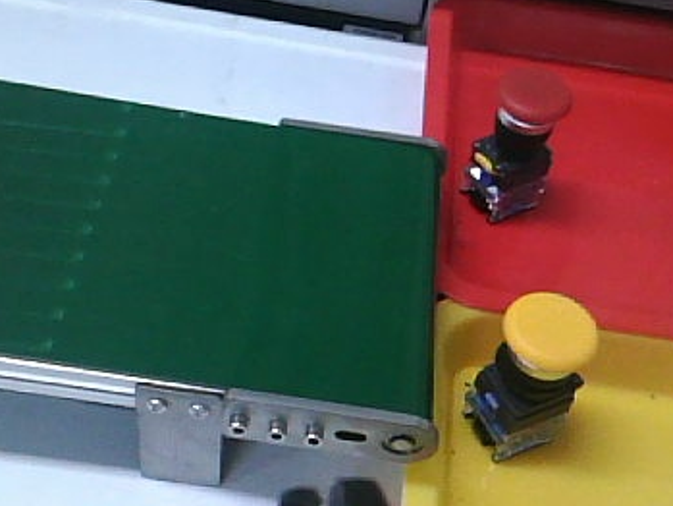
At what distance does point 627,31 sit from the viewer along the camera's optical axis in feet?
1.95

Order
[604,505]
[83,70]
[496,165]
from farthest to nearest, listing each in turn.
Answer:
[83,70] → [496,165] → [604,505]

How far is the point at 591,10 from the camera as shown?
59.0 cm

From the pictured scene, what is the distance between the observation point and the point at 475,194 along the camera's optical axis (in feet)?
1.70

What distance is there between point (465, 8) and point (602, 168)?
0.13m

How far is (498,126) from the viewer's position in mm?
480

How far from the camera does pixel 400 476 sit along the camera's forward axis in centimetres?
40.7

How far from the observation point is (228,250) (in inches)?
15.41

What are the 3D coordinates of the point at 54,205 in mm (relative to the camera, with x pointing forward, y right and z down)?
(395, -117, -19)

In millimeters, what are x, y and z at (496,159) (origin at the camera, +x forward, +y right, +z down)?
(490, 82, -48)

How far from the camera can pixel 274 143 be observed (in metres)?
0.43

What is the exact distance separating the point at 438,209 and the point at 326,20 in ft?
0.78

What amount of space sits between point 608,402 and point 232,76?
29.0 centimetres

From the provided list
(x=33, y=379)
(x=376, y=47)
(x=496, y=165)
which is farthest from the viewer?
(x=376, y=47)

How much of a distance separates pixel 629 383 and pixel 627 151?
0.17m

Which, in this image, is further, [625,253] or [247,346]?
[625,253]

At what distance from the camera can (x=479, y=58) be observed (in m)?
0.61

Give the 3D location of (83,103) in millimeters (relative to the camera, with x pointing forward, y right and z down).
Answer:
(436, -115, -68)

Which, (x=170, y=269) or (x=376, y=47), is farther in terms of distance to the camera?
(x=376, y=47)

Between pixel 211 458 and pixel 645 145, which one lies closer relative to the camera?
pixel 211 458

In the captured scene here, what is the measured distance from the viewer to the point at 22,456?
1.298 ft

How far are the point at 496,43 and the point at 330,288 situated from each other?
28.6 cm

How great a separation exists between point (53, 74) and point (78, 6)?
0.07 metres
